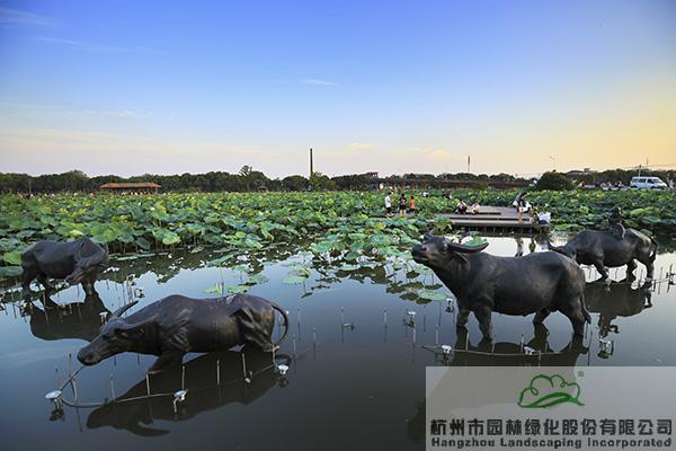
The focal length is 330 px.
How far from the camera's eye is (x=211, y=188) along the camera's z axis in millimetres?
50875

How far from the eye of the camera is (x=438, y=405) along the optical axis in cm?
325

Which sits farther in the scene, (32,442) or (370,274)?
(370,274)

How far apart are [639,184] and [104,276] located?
4291 cm

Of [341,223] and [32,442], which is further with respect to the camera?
[341,223]

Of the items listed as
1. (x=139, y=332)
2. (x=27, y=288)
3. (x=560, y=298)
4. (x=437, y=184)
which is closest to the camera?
(x=139, y=332)

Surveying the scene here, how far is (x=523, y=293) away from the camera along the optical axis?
4.11m

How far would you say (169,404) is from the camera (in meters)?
3.32

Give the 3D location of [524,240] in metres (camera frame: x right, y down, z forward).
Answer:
(6.94, 0.57, 12.45)

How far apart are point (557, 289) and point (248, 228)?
9.33 m

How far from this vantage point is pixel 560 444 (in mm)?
2846

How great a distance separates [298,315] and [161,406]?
2525mm

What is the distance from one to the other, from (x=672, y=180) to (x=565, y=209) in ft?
133

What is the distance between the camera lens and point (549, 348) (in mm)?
4371

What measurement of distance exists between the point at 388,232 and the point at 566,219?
997cm

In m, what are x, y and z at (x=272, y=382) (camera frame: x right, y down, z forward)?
(-0.73, 1.73, 3.69)

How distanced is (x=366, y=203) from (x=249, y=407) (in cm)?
1882

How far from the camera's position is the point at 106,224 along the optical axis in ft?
30.9

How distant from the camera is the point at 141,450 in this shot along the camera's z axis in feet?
9.00

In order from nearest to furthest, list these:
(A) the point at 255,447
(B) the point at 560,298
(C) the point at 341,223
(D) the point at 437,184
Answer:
(A) the point at 255,447 < (B) the point at 560,298 < (C) the point at 341,223 < (D) the point at 437,184

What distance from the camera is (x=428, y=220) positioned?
1466 centimetres

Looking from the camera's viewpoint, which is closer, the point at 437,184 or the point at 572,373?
the point at 572,373

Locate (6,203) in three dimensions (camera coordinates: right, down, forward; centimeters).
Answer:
(-1536, -102, 1548)
